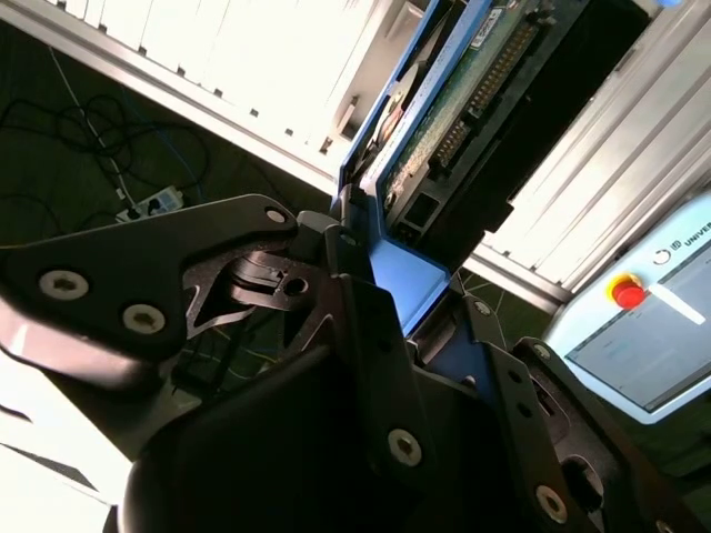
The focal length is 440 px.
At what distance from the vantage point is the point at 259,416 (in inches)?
2.63

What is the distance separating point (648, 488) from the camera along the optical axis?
8.8cm

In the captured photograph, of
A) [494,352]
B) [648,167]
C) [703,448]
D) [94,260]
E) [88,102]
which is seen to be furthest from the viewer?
[703,448]

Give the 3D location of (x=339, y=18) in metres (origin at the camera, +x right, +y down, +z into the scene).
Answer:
(-0.013, -0.227, 0.403)

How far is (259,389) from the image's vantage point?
0.233 ft

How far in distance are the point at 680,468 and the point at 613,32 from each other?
242.5cm

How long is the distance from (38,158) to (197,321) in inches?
63.37

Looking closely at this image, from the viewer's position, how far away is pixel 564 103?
0.106m

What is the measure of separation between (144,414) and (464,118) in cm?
10.1

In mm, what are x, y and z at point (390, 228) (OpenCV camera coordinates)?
(11, -11, 130)

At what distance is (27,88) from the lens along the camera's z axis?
1260 millimetres

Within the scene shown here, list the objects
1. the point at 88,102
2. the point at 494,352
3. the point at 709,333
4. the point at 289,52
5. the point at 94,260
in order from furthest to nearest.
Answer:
the point at 88,102 > the point at 709,333 > the point at 289,52 > the point at 494,352 > the point at 94,260

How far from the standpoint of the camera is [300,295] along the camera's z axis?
0.114 metres

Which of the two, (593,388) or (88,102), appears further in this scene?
(88,102)

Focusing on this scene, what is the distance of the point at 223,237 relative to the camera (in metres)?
0.094

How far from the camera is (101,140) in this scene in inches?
52.10

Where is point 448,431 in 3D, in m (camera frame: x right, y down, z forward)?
(0.018, 0.031, 0.082)

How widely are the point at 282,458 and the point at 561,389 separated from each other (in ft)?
0.257

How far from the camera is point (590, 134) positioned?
1.448ft

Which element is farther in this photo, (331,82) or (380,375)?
(331,82)

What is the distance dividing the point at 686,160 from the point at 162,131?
128.7 cm

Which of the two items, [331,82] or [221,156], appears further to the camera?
[221,156]
